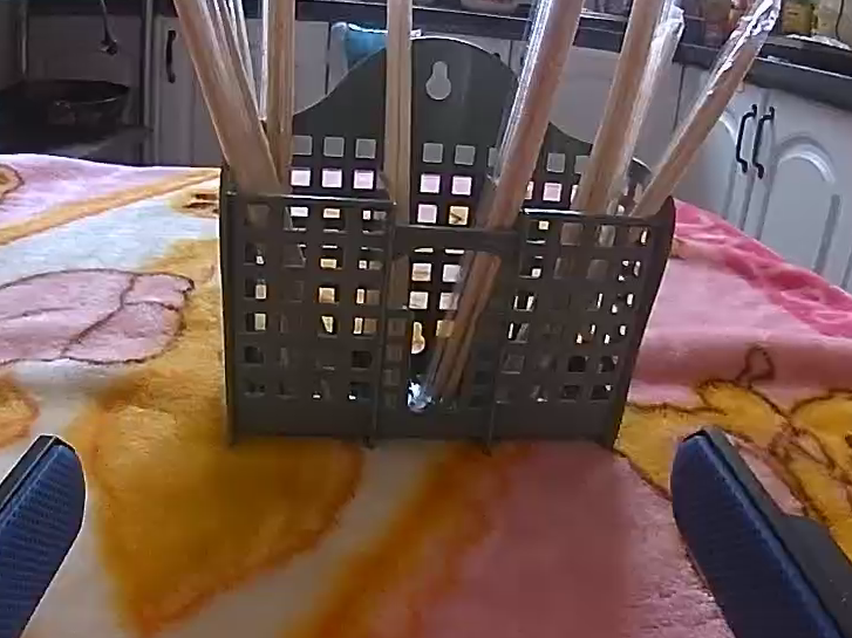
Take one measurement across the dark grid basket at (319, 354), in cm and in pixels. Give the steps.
Physical size ≈ 17.7 cm
Edge pixels: (220, 237), (669, 241)
Apparent size = √((669 - 220)² + (241 - 237)²) = 449 px
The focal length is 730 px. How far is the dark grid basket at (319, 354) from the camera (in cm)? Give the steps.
Distance from the camera = focal length · physical size / apparent size = 730 · 17.7 / 449 = 28.8 cm
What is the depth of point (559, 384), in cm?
29.9
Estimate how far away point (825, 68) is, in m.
1.061
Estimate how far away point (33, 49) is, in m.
1.674
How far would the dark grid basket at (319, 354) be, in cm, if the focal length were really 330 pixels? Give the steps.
Distance from the camera = focal length · physical size / apparent size = 330 · 17.7 / 449 = 13.0 cm
